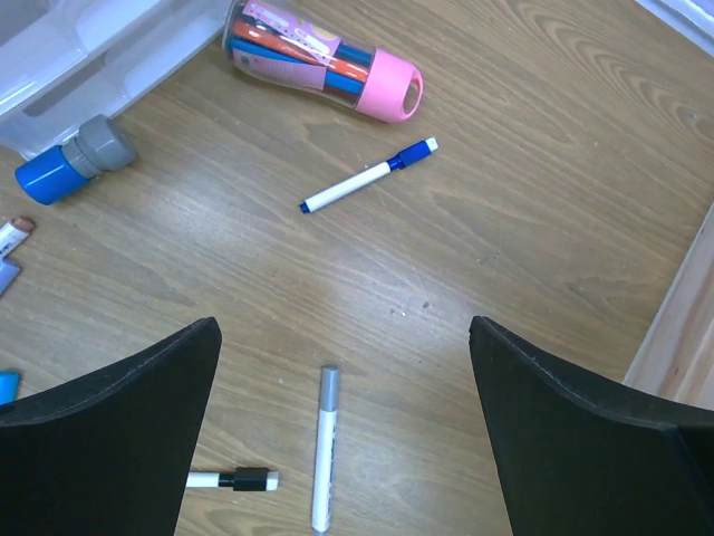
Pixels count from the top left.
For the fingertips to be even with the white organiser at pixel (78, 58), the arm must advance 15.2cm.
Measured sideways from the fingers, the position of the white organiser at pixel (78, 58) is 14.1cm to the left.
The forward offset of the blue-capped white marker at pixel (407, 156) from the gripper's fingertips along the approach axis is 18.9cm.
